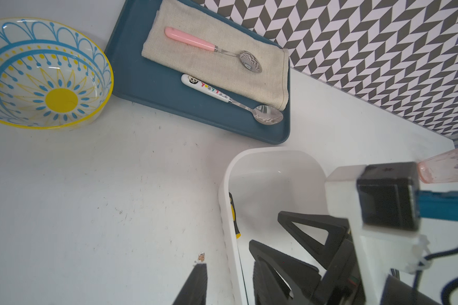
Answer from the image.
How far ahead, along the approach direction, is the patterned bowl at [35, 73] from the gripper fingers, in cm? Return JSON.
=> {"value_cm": 19.0}
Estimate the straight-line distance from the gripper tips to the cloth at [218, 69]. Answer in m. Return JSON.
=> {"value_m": 0.316}
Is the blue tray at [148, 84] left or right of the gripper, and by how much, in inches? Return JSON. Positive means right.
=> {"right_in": -4.4}
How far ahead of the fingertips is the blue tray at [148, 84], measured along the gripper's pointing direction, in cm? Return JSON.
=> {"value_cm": 24.8}
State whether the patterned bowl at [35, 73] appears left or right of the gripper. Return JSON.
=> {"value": "left"}
